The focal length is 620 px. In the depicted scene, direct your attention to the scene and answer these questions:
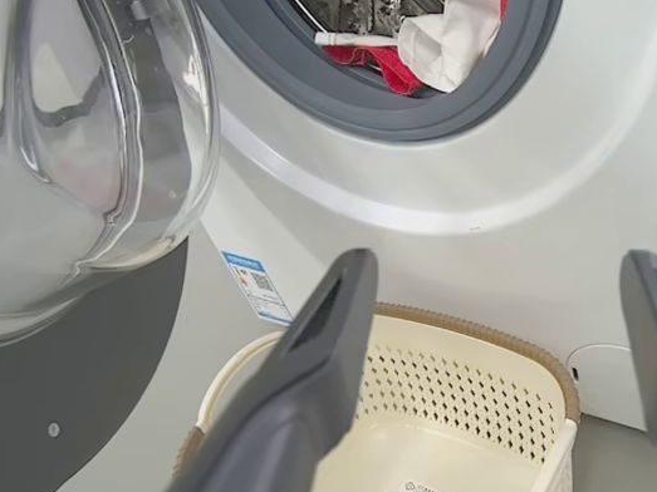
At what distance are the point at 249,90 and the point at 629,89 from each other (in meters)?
0.335

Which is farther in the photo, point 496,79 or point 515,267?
point 515,267

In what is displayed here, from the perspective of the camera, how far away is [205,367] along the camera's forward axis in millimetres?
815

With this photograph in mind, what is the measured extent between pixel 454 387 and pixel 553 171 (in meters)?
0.256

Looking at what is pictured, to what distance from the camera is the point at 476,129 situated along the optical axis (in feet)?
1.401

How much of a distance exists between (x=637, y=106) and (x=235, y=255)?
1.681ft

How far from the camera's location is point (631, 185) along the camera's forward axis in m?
0.349

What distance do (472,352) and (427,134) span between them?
0.646 feet

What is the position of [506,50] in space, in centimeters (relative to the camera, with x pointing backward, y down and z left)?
(-36.2, -12.1, -10.7)

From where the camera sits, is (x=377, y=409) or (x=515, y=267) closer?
(x=515, y=267)

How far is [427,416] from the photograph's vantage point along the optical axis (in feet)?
2.040

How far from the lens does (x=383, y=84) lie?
19.99 inches

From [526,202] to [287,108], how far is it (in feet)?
0.746

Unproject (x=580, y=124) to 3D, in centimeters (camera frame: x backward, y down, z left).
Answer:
(-36.3, -7.5, -15.5)

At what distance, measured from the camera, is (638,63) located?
0.310 m

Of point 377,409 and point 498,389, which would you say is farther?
point 377,409

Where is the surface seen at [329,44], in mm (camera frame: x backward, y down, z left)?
(-529, -173, 2)

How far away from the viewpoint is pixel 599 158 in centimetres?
35.4

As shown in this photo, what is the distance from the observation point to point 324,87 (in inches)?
20.06

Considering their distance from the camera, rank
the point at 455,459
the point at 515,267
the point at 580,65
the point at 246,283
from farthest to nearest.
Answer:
the point at 246,283 → the point at 455,459 → the point at 515,267 → the point at 580,65

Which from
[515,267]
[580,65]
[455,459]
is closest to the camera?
[580,65]

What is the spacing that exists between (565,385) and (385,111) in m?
0.245

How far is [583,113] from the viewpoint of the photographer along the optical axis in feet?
1.171
